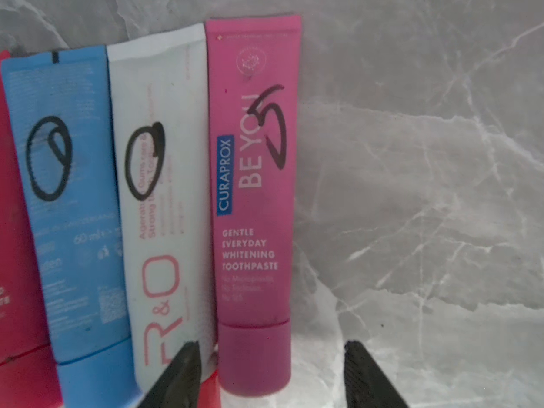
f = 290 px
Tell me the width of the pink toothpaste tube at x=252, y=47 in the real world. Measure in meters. Something like 0.032 meters.
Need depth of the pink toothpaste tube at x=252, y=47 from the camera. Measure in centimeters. It's roughly 13.3 centimeters from the lens.
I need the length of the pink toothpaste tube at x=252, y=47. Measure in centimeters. Approximately 14.8 centimeters.
